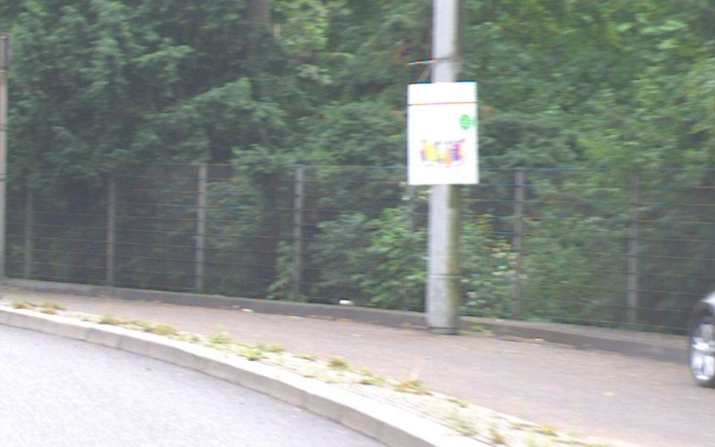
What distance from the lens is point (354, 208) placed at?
4011 cm

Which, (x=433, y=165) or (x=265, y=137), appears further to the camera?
(x=265, y=137)

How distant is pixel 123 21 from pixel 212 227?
339 cm

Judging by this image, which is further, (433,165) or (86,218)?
(86,218)

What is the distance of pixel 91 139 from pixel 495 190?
693 cm

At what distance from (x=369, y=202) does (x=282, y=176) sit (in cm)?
132

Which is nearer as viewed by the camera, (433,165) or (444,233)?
(433,165)

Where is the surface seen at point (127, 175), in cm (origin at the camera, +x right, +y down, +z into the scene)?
(-354, -73, 4267)

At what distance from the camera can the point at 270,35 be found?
43684 mm

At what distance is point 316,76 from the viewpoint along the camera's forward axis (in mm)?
43565

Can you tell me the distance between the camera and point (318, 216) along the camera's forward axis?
1563 inches

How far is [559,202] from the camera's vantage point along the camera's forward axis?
34.5 metres

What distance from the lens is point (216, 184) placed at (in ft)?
139

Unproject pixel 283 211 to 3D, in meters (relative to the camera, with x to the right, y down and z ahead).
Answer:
(-1.07, -0.17, 39.93)

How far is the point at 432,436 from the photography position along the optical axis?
15186 mm

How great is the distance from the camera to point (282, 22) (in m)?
43.5

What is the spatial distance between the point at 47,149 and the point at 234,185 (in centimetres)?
774

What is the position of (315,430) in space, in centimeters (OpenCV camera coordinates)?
(-25, 124, 1675)

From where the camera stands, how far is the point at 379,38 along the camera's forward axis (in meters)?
47.8

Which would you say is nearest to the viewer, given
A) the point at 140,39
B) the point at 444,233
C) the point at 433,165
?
the point at 433,165

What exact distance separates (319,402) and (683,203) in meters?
16.2

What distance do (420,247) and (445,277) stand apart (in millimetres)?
660

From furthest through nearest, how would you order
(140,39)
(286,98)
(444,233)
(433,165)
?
1. (286,98)
2. (140,39)
3. (444,233)
4. (433,165)
